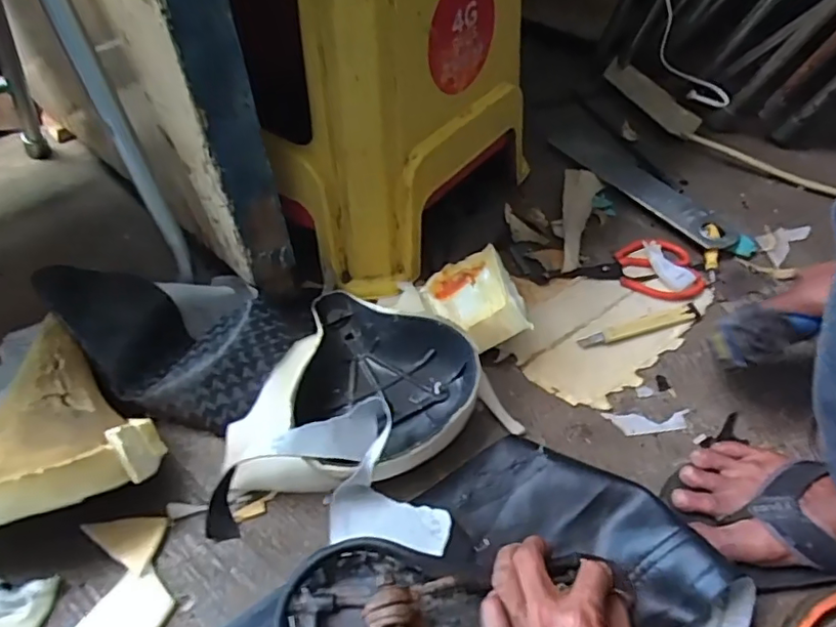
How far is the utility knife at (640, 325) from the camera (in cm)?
66.3
